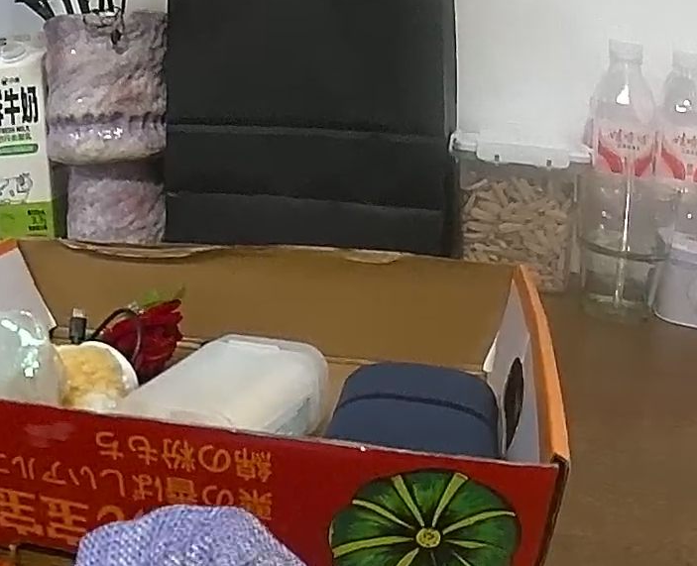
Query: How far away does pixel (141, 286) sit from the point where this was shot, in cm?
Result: Pixel (141, 286) lies at roughly 45.5 centimetres from the camera.
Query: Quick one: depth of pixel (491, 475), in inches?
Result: Pixel (491, 475) lies at roughly 8.1 inches from the camera.
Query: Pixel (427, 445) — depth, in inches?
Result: Pixel (427, 445) has a depth from the camera of 10.1 inches.
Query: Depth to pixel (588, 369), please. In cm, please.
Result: The estimated depth of pixel (588, 369) from the camera is 46.3 centimetres.
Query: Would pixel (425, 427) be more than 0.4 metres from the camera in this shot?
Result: no
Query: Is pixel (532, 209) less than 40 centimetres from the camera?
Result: no
